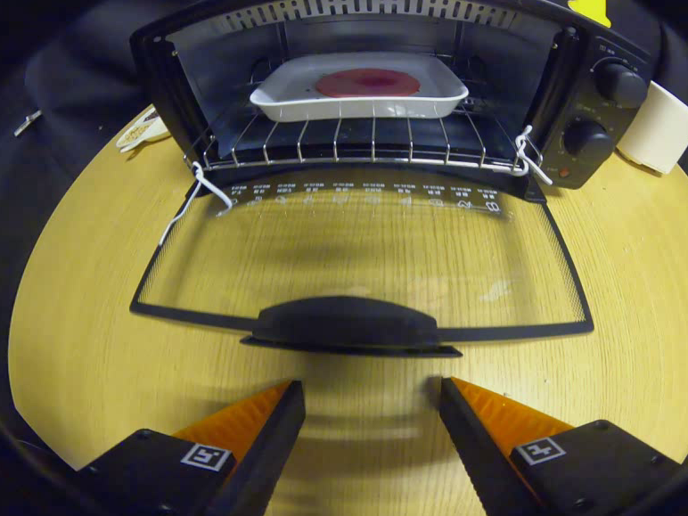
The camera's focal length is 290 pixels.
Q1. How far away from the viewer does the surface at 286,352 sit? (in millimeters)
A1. That's 172 millimeters.

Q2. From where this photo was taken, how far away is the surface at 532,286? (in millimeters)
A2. Maybe 174 millimeters.

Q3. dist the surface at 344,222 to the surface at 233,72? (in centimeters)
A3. 21.4 centimeters

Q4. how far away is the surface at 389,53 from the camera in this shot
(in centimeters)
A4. Approximately 23.4 centimeters.

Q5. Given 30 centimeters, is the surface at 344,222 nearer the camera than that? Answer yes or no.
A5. Yes

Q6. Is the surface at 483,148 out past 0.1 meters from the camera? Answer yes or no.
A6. Yes

